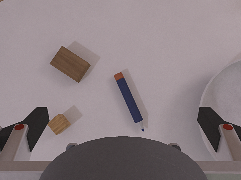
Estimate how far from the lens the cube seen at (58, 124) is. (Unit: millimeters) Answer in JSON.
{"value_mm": 332}
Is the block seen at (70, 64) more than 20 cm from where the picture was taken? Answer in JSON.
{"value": true}
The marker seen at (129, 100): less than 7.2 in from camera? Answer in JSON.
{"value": false}
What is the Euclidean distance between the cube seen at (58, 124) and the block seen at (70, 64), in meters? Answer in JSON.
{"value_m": 0.100}
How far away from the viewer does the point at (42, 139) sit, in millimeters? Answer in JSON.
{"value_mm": 355}
